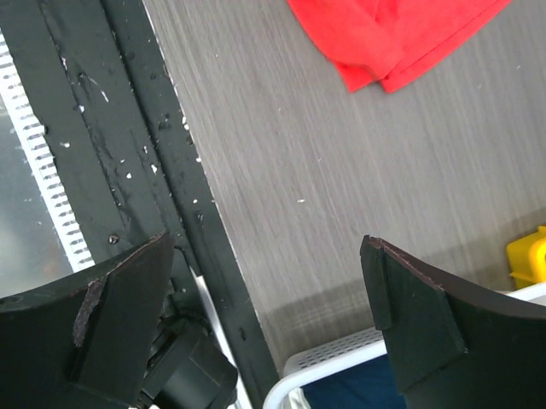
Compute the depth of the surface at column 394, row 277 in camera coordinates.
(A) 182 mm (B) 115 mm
B
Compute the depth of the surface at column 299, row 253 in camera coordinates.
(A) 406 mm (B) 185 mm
A
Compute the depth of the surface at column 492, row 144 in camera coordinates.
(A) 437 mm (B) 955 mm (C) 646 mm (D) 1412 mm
A
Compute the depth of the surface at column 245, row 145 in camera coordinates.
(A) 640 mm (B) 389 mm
B
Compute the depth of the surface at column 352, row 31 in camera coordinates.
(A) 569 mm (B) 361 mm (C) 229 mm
B
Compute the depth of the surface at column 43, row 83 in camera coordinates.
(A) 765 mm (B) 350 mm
B
